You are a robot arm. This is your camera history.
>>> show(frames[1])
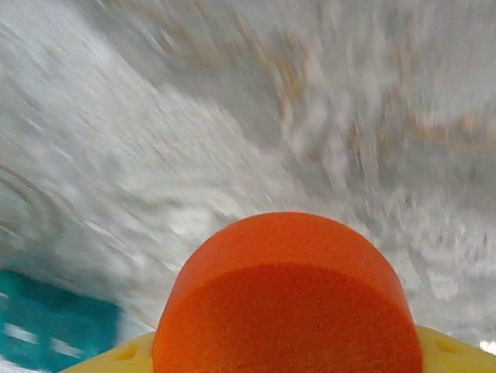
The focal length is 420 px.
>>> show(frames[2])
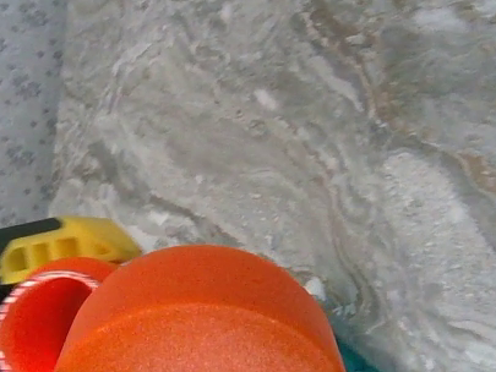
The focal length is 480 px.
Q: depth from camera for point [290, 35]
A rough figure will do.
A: 446 millimeters
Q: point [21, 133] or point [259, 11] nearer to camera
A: point [259, 11]
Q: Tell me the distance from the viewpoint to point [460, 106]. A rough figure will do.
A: 344 millimeters
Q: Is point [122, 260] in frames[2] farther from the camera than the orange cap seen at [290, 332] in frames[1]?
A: yep
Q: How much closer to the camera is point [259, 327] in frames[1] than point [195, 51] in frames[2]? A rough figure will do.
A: 463 millimeters
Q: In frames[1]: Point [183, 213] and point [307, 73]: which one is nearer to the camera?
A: point [307, 73]
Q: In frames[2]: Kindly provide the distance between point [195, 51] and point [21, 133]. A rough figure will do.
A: 408 millimeters
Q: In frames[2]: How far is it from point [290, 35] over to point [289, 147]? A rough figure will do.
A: 100 millimeters
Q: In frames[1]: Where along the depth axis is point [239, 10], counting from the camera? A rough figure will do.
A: 190 millimeters
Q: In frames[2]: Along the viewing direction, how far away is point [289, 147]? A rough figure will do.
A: 437 millimeters
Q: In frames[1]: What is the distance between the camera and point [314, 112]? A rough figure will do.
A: 188 millimeters
